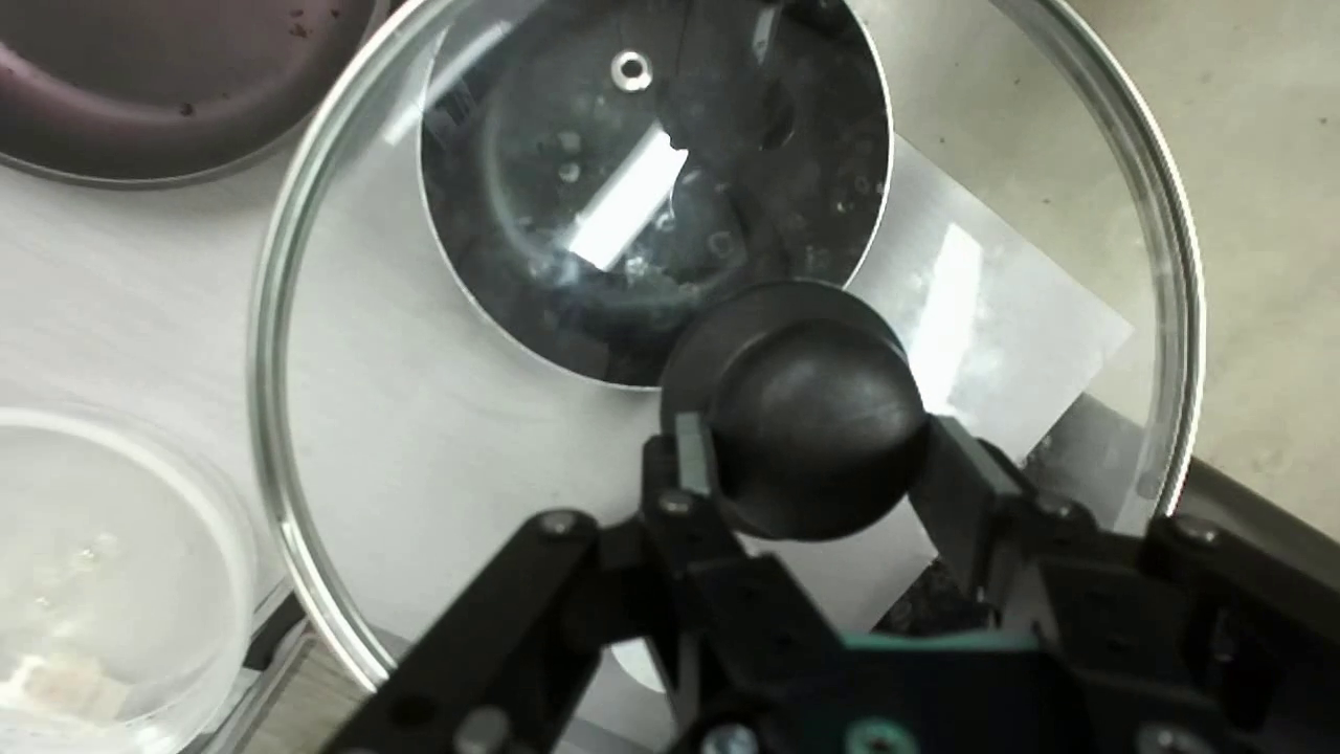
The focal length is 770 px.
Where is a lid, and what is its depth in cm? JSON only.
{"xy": [482, 451], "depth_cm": 54.5}
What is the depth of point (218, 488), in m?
0.514
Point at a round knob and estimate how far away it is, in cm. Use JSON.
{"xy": [828, 418], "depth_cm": 15.2}
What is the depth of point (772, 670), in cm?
8.5
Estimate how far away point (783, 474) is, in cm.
15.5
